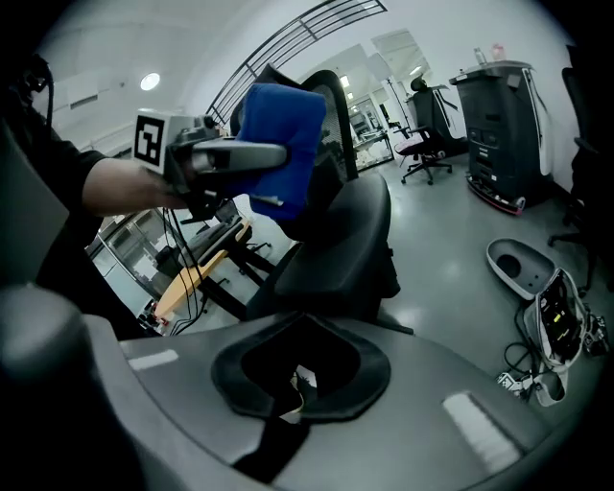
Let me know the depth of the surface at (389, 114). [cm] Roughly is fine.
about 322 centimeters

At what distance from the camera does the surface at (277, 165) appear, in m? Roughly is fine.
about 0.14 meters

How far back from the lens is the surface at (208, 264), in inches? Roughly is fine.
about 25 inches

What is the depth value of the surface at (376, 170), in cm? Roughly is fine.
about 261 centimeters

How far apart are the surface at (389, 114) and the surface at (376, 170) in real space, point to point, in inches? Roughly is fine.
about 107 inches

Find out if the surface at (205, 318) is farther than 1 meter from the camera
yes

